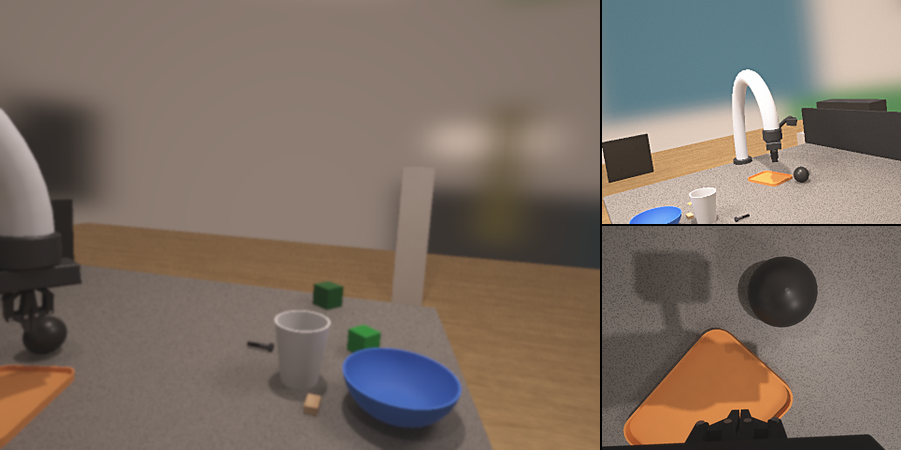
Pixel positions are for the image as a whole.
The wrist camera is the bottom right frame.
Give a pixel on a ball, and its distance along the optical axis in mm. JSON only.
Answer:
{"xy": [782, 292], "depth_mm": 146}

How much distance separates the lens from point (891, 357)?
0.208 m

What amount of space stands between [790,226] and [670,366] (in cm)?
17.8

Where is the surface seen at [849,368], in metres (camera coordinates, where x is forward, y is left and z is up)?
(0.210, -0.098, -0.031)

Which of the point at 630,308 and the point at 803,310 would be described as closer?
the point at 803,310

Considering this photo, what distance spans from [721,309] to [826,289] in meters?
0.101

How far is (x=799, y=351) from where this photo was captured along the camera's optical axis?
0.209 m

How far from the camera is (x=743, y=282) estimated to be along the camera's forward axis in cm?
20.1

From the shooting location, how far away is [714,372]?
0.688 feet

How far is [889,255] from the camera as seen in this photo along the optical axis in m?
0.196

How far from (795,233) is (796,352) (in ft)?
0.367

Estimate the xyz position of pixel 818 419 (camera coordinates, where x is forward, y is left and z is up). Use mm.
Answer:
(218, -70, -84)

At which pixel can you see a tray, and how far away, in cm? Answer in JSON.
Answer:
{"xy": [708, 391], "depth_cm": 21.3}

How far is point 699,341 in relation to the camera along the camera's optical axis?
198 mm

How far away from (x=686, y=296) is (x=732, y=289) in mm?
45

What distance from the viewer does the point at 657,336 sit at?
20.9 centimetres

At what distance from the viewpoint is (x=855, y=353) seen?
0.683 feet

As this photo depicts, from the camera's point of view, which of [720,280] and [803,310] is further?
[720,280]

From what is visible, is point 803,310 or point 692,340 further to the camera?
point 692,340
